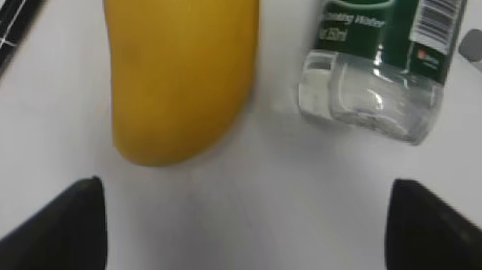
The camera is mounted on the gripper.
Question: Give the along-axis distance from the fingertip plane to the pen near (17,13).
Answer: 0.123 m

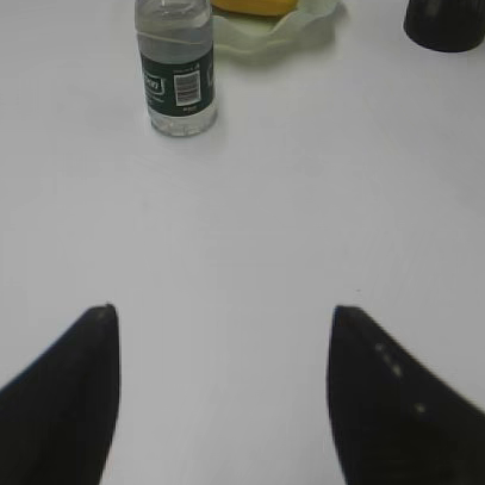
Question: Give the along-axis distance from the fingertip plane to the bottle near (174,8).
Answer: 0.346 m

